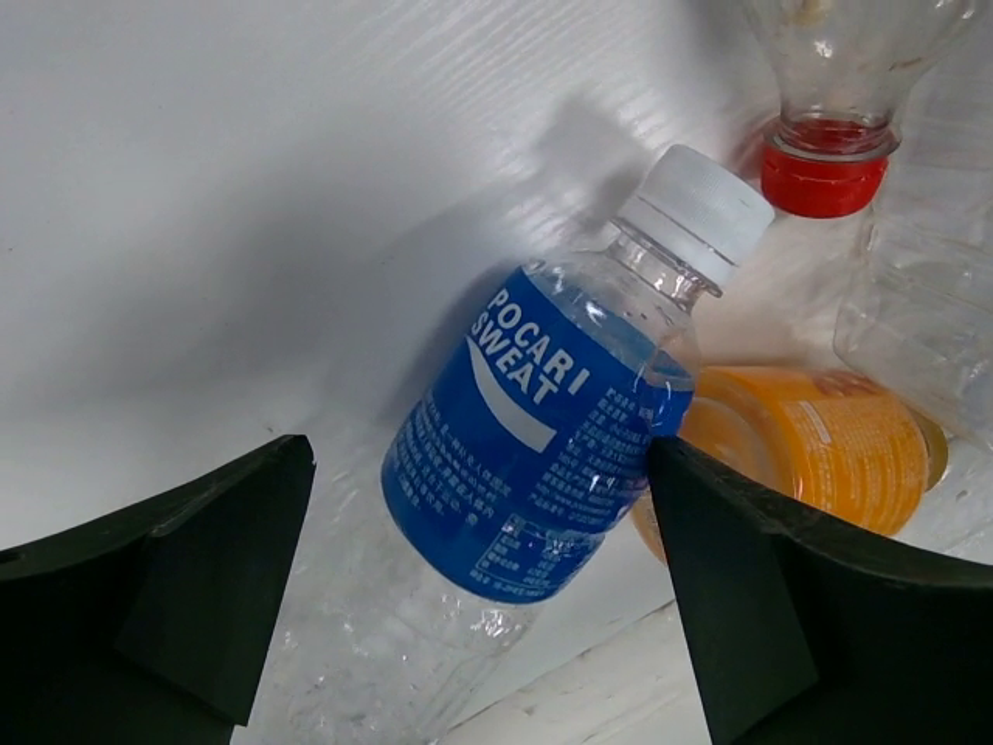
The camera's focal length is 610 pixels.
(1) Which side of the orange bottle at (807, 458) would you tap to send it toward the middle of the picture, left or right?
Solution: Right.
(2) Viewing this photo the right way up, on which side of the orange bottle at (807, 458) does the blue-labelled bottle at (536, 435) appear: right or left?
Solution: Left.
